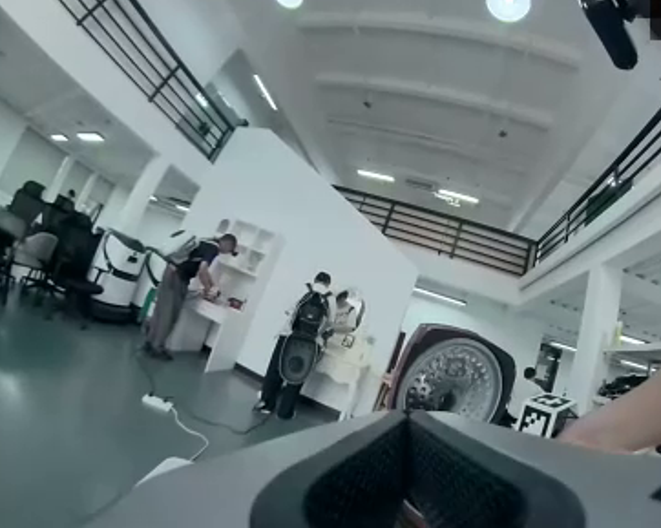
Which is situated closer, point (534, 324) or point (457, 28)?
point (457, 28)

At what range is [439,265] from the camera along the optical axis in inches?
180.84

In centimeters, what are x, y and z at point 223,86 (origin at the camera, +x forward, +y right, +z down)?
(646.2, -286.9, -442.2)

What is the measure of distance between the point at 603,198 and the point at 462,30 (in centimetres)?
375.6

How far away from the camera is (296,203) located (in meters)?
4.021

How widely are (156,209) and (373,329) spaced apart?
7.408m

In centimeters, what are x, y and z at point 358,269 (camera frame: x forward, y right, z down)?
(354.4, 35.6, 6.9)

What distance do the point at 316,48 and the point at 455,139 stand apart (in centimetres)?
386.9

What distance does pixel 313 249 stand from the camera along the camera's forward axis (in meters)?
3.775

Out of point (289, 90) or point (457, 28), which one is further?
point (289, 90)

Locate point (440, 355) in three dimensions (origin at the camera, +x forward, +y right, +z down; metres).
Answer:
(0.470, 0.201, 0.173)

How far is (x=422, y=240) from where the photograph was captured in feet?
16.844

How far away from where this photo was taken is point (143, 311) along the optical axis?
11.679 feet

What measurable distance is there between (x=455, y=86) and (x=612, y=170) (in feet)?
12.473

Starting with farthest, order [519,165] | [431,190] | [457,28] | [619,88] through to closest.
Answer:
[431,190]
[519,165]
[457,28]
[619,88]

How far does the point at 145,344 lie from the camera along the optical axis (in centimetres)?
293.4

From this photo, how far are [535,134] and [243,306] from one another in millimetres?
6441

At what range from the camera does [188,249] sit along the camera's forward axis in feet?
10.106

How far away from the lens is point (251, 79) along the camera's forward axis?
6.112m

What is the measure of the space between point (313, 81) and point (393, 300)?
19.864 ft

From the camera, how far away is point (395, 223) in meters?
5.368

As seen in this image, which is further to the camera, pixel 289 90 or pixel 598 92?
pixel 289 90

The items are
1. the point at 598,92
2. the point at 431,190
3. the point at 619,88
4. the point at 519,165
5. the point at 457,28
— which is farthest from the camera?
the point at 431,190
